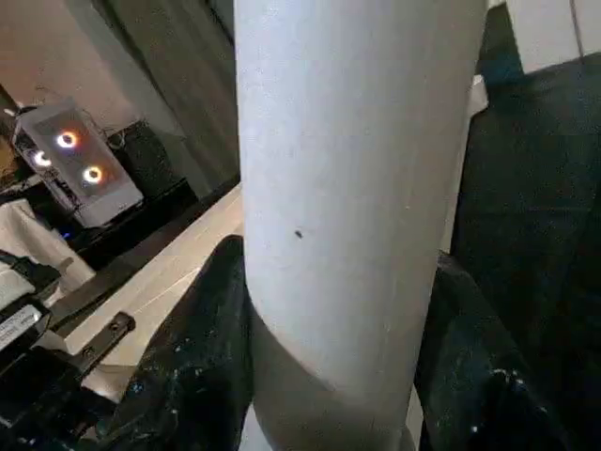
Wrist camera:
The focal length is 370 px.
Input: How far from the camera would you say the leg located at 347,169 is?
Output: 59 mm
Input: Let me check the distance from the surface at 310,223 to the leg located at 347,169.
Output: 11 mm
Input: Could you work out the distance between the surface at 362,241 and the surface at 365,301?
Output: 12 mm
